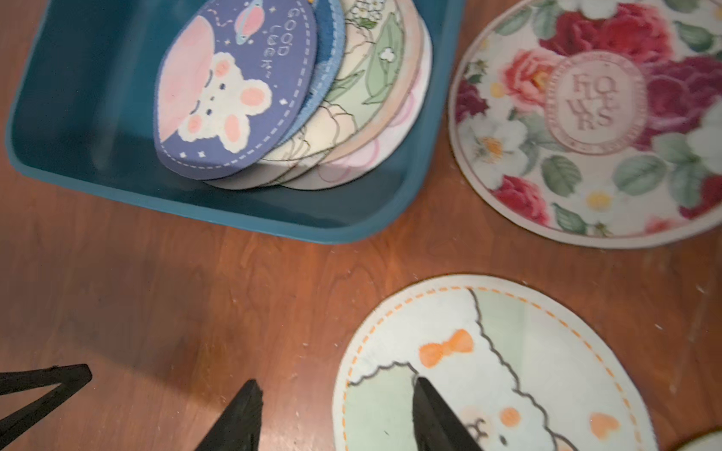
Estimate the distance from the camera to the rose-printed coaster seen at (x=609, y=109).
Depth: 8 in.
Estimate the distance from the camera to the surface at (x=409, y=1).
Depth: 9 in.
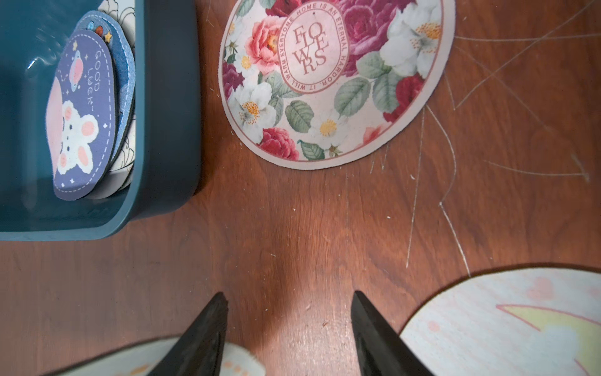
Estimate the distance from the camera to the rose coaster seen at (x=324, y=74).
Depth: 6 in.
Estimate the distance from the camera to the surface at (x=411, y=252).
Depth: 5 in.
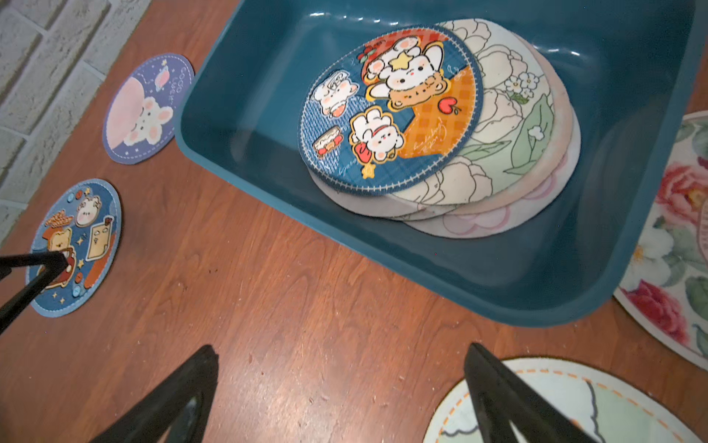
Estimate the distance from the camera to the blue-and-orange bunny coaster seen at (x=388, y=109).
Depth: 9 in.
Estimate the distance from the camera to the surface at (x=314, y=130).
Depth: 10 in.
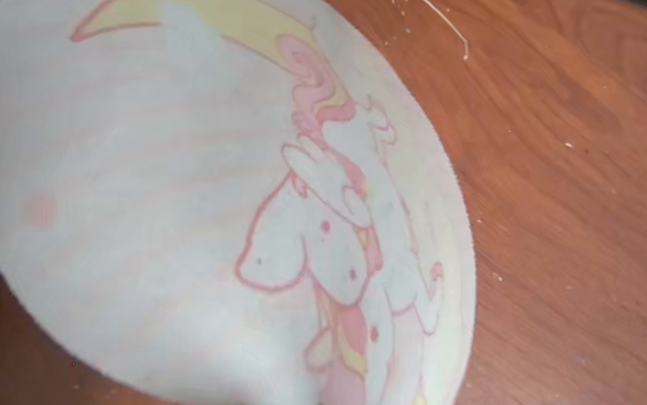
Estimate the distance from the camera to the surface at (x=507, y=357).
Depth: 9 in.
Estimate the distance from the camera to the surface at (x=607, y=164).
Depth: 9 in.
